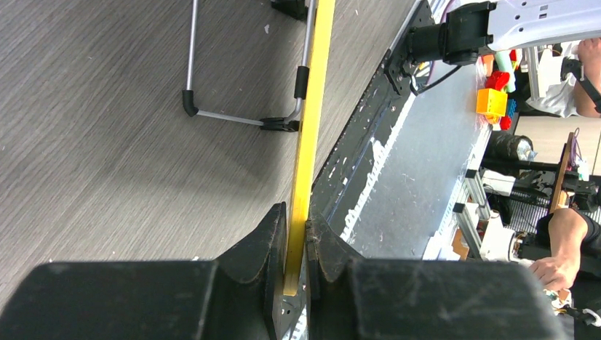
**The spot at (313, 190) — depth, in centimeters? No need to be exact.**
46 centimeters

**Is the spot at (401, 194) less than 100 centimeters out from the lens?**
yes

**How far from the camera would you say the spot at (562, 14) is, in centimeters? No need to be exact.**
42 centimeters

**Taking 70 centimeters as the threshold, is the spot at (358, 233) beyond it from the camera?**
no

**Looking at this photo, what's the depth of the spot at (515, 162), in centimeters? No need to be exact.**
309 centimeters

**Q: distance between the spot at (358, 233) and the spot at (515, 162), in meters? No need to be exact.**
3.25 meters

